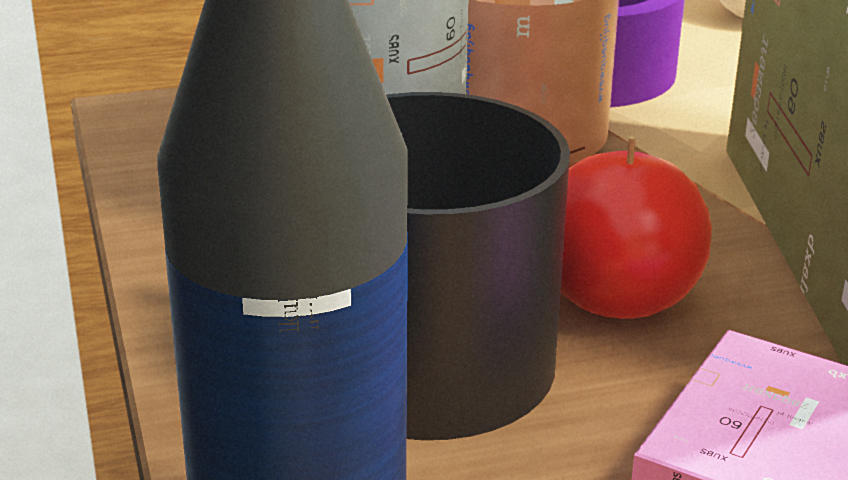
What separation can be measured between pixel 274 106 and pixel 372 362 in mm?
72

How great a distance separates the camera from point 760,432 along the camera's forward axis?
1.390 feet

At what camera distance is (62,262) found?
2241 millimetres

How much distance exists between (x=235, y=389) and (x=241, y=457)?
0.021m

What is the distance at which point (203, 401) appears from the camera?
0.345m

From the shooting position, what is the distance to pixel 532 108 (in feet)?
1.993

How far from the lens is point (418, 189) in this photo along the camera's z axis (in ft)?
1.693

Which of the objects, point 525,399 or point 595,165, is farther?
point 595,165

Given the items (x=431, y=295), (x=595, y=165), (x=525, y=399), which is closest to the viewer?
(x=431, y=295)

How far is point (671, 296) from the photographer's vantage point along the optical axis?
50.7 cm

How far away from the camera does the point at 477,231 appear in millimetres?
426

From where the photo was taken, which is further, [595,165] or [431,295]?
[595,165]

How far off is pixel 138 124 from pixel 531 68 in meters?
0.200

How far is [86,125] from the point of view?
67.3 cm

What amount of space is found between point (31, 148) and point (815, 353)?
2277mm

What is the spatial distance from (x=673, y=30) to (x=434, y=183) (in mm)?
234

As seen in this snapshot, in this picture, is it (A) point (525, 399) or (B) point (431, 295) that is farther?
(A) point (525, 399)

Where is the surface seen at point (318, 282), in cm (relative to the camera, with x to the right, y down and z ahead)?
(-2.4, 1.0, 32.1)

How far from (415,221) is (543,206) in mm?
43

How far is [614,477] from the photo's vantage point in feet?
1.466

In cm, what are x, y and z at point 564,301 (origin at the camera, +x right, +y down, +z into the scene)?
(5.4, 2.4, 53.9)

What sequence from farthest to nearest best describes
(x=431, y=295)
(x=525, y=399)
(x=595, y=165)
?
(x=595, y=165), (x=525, y=399), (x=431, y=295)

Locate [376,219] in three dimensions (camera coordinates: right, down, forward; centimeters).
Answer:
(-1.1, -0.5, 32.3)
